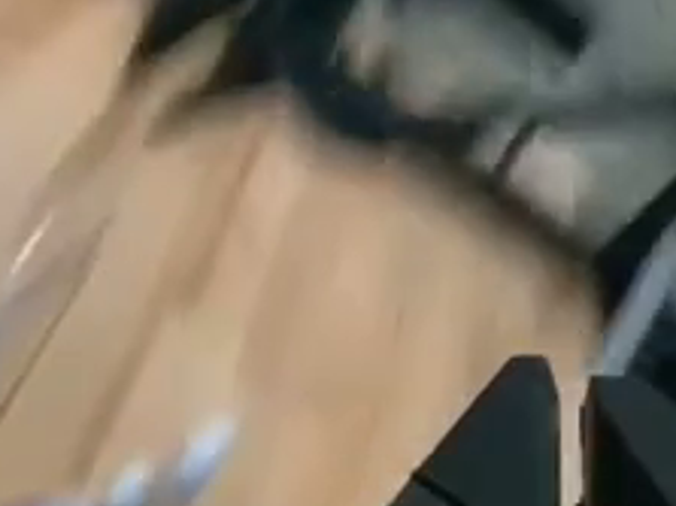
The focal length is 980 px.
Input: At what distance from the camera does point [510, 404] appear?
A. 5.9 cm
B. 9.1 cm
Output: B.
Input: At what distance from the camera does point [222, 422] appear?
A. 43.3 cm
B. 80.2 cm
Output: A.
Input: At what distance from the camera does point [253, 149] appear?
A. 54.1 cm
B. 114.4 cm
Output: A.
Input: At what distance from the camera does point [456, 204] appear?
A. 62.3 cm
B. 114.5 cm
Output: A.
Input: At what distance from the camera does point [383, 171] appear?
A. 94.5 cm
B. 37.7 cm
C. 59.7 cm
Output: C.
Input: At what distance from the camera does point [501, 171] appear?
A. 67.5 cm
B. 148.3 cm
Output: A.
